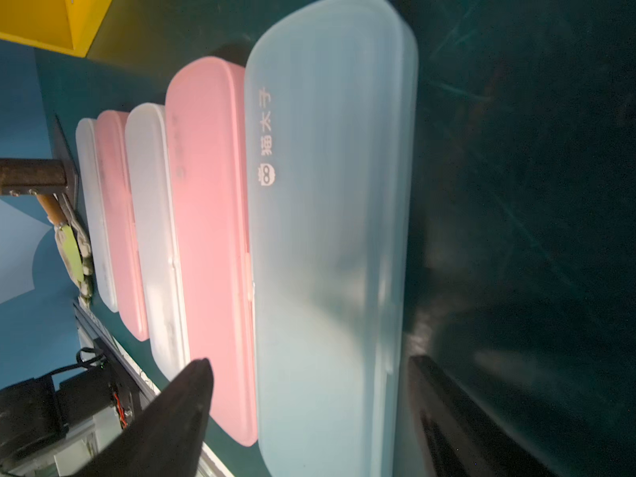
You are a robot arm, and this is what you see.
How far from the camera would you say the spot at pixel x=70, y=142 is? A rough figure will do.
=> approx. 16 inches
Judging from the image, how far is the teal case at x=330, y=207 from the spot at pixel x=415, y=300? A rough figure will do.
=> approx. 2 inches
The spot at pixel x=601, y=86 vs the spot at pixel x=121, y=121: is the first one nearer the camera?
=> yes
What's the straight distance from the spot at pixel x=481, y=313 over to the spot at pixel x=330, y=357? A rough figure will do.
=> approx. 2 inches
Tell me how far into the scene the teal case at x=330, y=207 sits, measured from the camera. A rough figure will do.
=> approx. 4 inches
